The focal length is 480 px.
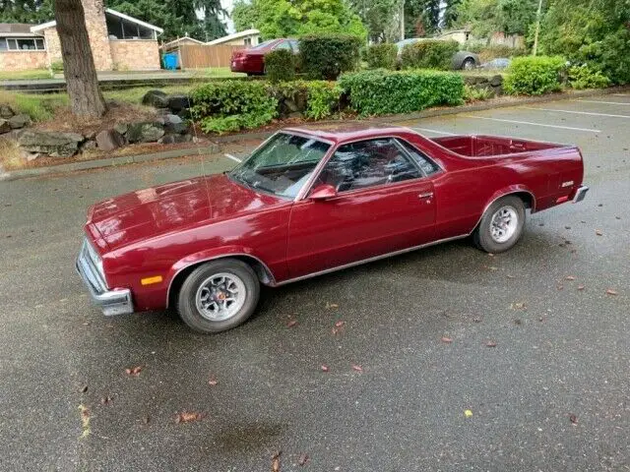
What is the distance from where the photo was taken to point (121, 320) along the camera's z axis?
3.94m

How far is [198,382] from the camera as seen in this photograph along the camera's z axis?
124 inches

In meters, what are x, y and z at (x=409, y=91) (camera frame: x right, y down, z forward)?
(2.85, -4.32, 14.38)

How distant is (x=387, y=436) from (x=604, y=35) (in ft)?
68.5

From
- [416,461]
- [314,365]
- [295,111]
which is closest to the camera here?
[416,461]

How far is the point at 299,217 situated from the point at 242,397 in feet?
4.70

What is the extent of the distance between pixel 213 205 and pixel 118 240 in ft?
2.52

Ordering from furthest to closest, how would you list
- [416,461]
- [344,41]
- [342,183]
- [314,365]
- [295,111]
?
[344,41], [295,111], [342,183], [314,365], [416,461]

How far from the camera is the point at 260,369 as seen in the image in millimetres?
3264

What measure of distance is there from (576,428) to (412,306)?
1.56m

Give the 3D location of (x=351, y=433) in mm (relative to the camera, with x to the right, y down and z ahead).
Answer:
(207, 1106, 2688)

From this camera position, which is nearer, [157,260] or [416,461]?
[416,461]

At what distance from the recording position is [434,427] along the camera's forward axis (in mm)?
2703

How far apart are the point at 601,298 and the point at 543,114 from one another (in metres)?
12.2

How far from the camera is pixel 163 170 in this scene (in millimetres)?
9359

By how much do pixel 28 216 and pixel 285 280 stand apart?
4.76 metres

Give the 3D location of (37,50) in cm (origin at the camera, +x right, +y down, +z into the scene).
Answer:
(-1975, -1323, 3419)

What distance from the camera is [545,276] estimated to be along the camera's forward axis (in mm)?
4418

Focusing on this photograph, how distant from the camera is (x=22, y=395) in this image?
306 cm

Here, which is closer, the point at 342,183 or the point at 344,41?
the point at 342,183

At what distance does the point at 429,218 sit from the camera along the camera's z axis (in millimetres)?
4410

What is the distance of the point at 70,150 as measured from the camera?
9.94 m

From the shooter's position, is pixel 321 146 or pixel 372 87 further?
pixel 372 87
